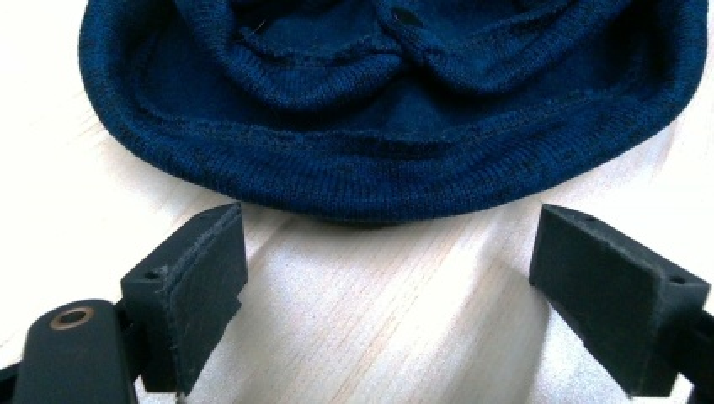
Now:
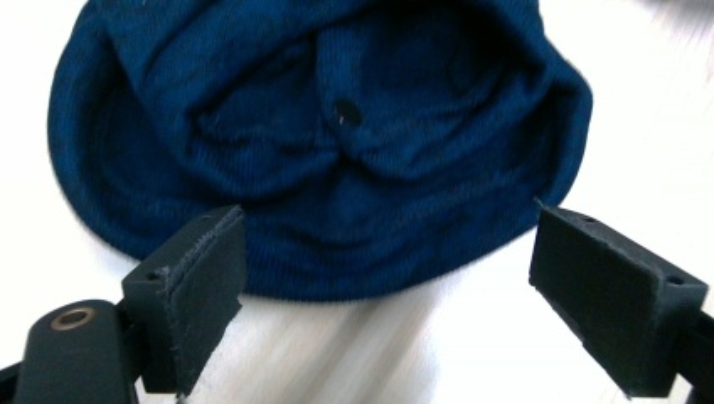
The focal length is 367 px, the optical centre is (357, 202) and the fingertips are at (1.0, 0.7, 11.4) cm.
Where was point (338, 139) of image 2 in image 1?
[399, 39]
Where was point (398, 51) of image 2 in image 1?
out of view
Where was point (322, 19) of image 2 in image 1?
out of view
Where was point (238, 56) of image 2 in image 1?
out of view
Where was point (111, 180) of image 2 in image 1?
[145, 104]
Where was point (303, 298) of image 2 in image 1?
[365, 212]
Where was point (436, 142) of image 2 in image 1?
[512, 56]
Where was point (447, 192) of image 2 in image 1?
[530, 108]
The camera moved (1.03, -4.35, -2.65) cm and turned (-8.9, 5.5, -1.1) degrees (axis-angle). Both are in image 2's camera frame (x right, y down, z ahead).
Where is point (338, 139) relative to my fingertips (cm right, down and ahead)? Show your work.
Match in image 1: (399, 39)
Lens distortion: small
With the camera's turn undone = (399, 39) rotated by (8.9, -5.5, 1.1) degrees = (370, -33)
Parallax in y = -33 - 139 = -172 px
Pixels from centre = -33 - 202 = -235 px
Depth = (focal length · move down - pixels from centre · move ahead) / parallax = (367 · (-4.35) - (-235) · (-2.65)) / (-172) = (-1596.45 - 622.75) / (-172) = -2219.2 / (-172) = 12.9 cm
Right of the camera = (x - centre x) · depth / focal length = (338 - 357) · 12.9 / 367 = -0.7 cm
Down from the camera = (y - centre y) · depth / focal length = (139 - 202) · 12.9 / 367 = -2.2 cm
From the fingertips = (right, down, depth) - fingertips = (-0.7, -2.2, 12.9) - (1.0, 0.7, 11.4) = (-1.7, -2.9, 1.5) cm
Would closing now pinch that exact spot? no
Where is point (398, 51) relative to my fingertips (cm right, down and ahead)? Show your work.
Match in image 1: out of view, so can't triangulate
Depth ≈ 15.0 cm
Right of the camera = (x - centre x) · depth / focal length = (398 - 357) · 15.0 / 367 = 1.7 cm
Down from the camera = (y - centre y) · depth / focal length = (51 - 202) · 15.0 / 367 = -6.2 cm
From the fingertips = (right, down, depth) - fingertips = (1.7, -6.2, 15.0) - (1.0, 0.7, 11.4) = (0.7, -6.9, 3.6) cm
Would closing now pinch that exact spot? no
